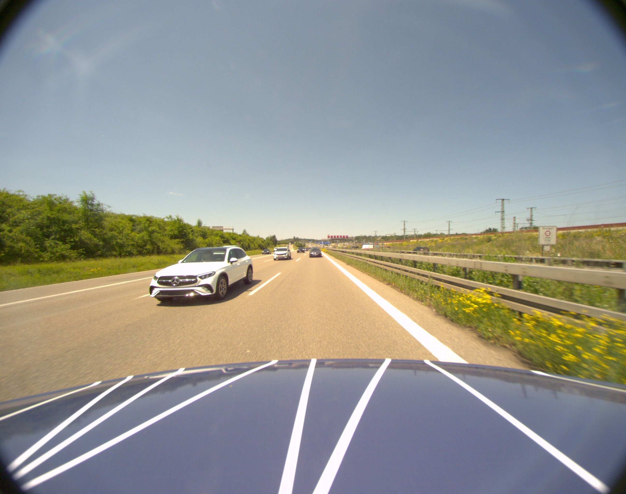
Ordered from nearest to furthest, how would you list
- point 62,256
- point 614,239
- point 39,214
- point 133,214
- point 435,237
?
point 62,256 → point 39,214 → point 614,239 → point 133,214 → point 435,237

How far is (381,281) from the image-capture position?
9224 mm

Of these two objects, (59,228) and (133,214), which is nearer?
(59,228)

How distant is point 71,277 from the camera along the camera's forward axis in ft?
45.7

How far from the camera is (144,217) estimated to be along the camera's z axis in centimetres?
3376

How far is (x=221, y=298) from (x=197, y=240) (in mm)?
38514

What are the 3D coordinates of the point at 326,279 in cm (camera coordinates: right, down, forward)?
(61, 150, 1093)

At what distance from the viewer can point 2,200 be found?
1779 centimetres

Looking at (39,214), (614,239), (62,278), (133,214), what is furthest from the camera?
(133,214)

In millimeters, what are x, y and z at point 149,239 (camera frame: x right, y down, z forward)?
(-20550, -1251, 27460)

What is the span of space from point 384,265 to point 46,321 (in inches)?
431

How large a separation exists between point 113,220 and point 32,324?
27489 mm

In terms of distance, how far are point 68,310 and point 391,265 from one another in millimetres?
11432

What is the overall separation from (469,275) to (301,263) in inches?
717

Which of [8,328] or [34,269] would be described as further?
[34,269]

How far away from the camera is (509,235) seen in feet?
118

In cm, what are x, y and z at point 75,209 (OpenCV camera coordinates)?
(-2590, -433, 2383)

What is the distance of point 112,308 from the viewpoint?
6.58 meters

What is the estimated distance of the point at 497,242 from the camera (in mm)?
33563

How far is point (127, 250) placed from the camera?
24765mm

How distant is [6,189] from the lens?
18923mm

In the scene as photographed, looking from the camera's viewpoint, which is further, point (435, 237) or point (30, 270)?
point (435, 237)

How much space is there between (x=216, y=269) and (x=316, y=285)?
4030mm
